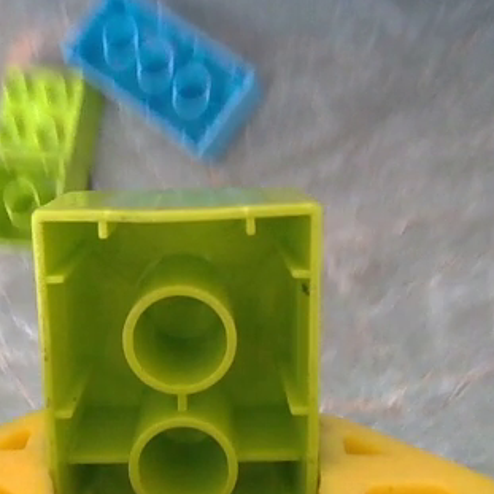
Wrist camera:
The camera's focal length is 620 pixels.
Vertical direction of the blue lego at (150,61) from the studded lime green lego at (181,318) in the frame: up
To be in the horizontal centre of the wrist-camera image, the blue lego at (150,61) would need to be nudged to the right.
